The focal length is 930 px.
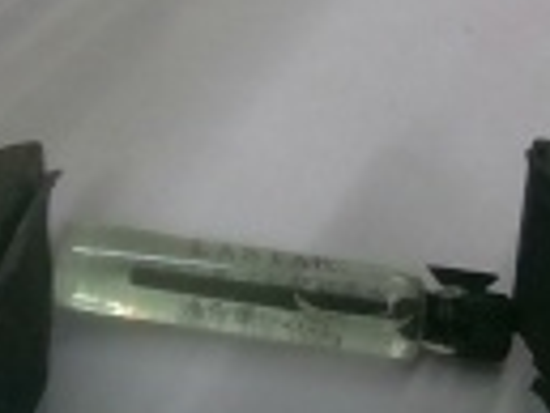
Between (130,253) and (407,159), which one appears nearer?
(130,253)

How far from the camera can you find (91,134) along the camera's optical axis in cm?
12.0

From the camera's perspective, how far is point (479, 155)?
12.8cm

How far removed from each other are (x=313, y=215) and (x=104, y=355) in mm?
36

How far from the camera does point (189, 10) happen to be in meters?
0.13

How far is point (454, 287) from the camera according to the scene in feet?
0.31

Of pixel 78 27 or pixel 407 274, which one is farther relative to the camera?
pixel 78 27

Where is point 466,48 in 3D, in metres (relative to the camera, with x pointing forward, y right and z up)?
(0.136, 0.027, 0.023)

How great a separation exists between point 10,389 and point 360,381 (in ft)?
0.13

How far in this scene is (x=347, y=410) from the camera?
0.11 meters

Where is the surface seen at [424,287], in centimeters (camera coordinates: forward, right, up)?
(9.6, 1.5, -0.8)

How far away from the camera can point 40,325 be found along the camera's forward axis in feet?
0.29

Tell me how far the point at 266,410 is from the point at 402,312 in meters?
0.02

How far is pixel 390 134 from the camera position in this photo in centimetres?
12.8

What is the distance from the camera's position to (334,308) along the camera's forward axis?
0.310 feet

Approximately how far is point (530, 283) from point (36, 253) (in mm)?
49

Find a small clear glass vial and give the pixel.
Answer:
(249, 287)

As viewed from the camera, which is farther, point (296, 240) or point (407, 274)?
point (296, 240)
